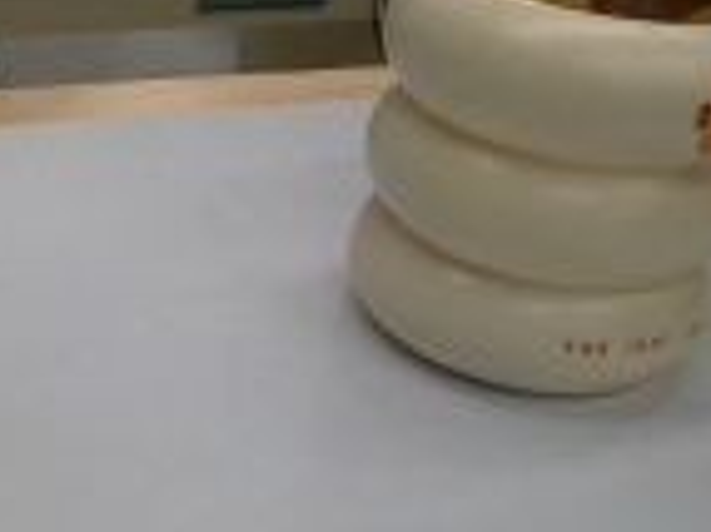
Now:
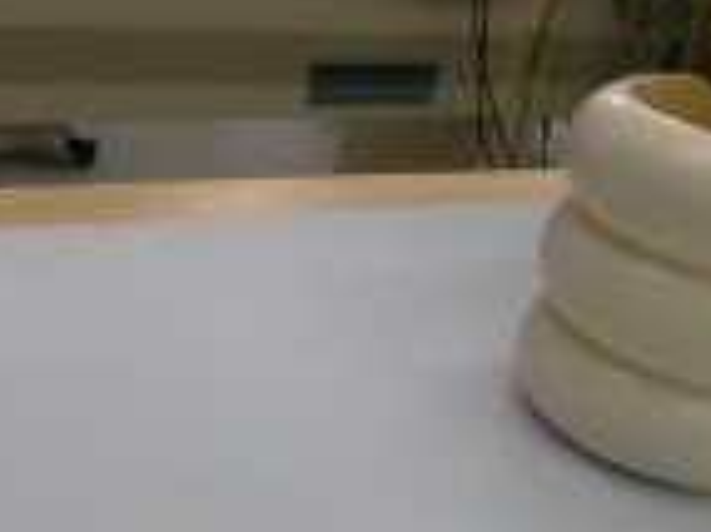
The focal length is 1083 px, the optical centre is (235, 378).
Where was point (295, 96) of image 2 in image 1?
[184, 3]
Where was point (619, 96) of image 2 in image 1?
out of view
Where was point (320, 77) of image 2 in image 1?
out of view
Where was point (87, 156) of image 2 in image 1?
out of view
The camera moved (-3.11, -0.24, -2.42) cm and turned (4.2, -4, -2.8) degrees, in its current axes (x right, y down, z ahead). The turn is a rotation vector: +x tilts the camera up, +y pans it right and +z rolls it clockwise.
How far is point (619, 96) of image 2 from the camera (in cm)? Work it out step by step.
In image 1: out of view, so can't triangulate
Depth by eye ≈ 29.6 cm
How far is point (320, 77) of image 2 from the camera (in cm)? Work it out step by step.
In image 1: out of view, so can't triangulate
Depth by eye ≈ 158.8 cm
